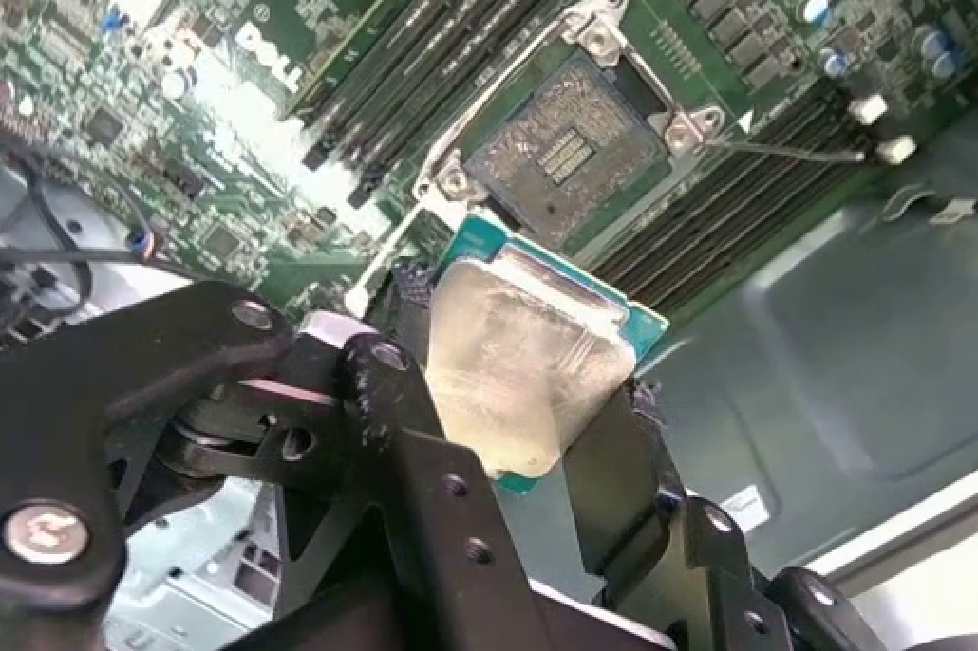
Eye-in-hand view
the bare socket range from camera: 10.9 in
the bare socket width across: 2.2 in
